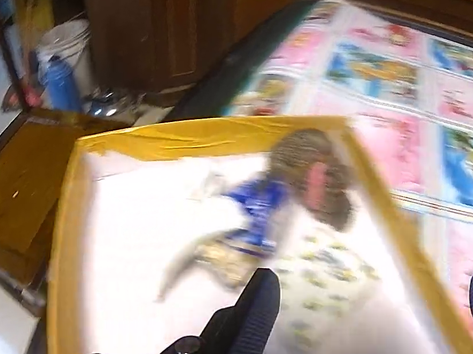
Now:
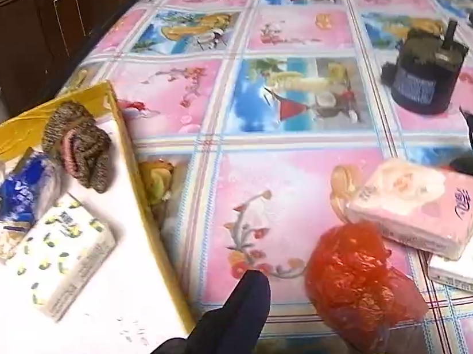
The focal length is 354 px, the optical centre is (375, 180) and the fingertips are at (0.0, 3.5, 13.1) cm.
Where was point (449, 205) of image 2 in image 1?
out of view
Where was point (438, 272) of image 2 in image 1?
out of view
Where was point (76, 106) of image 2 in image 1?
[324, 137]
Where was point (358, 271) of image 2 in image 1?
out of view
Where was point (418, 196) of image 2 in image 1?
out of view
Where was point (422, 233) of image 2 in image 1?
out of view
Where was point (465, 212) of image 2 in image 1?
out of view
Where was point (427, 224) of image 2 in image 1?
out of view
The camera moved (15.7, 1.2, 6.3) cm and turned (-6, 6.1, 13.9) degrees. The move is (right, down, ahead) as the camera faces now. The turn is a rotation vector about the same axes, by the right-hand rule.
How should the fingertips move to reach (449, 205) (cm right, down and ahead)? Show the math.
Same point in image 1: out of view, so can't triangulate
Depth ≈ 20.5 cm
Right of the camera = (x − centre x) × depth ÷ focal length = (449 − 375) × 20.5 ÷ 354 = 4.3 cm
Down from the camera = (y − centre y) × depth ÷ focal length = (205 − 180) × 20.5 ÷ 354 = 1.4 cm
Offset = (right, down, depth) − fingertips = (4.3, 1.4, 20.5) − (0.0, 3.5, 13.1) = (4.3, -2.1, 7.4) cm
Is that point where the fingertips would close? no
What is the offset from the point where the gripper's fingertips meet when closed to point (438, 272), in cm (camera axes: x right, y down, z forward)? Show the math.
Same point in image 1: out of view, so can't triangulate
Depth ≈ 20.6 cm
Right of the camera ≈ 3.8 cm
Down from the camera ≈ 5.6 cm
Offset = (right, down, depth) − fingertips = (3.8, 5.6, 20.6) − (0.0, 3.5, 13.1) = (3.8, 2.1, 7.5) cm
Is that point where the fingertips would close? no
